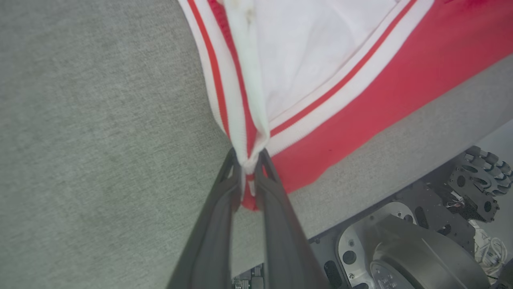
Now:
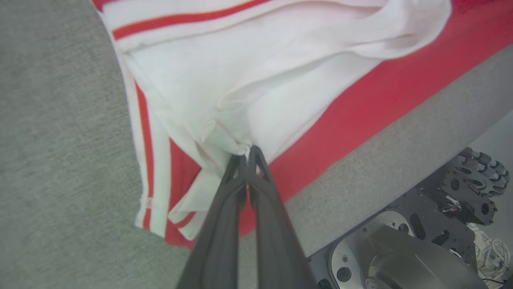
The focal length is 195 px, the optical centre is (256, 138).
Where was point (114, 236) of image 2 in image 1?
[182, 192]
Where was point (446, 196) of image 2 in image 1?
[451, 191]
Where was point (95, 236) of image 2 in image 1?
[166, 191]
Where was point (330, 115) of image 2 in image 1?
[366, 101]
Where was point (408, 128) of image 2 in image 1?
[431, 118]
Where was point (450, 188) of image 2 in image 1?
[456, 184]
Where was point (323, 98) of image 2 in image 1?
[363, 86]
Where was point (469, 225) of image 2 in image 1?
[470, 222]
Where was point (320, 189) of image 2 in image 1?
[351, 165]
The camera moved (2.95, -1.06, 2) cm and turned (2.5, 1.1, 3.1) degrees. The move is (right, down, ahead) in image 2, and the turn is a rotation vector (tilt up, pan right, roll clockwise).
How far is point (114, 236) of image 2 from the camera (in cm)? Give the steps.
In image 1: (182, 192)
Lens distortion: small
With the camera's turn undone = (182, 192) rotated by (-2.5, -1.1, -3.1) degrees = (180, 206)
Parallax in x = 180 − 114 = 66 px
Pixels from centre = 180 − 256 = -76 px
Depth = (focal length × move right − pixels from centre × move ahead) ÷ parallax = (195 × 2.95 − (-76) × 2) ÷ 66 = (575.25 − (-152)) ÷ 66 = 727.25 ÷ 66 = 11.0 cm
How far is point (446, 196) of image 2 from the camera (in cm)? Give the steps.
In image 1: (451, 191)
Lens distortion: too large to triangulate
Depth by eye ≈ 44.6 cm
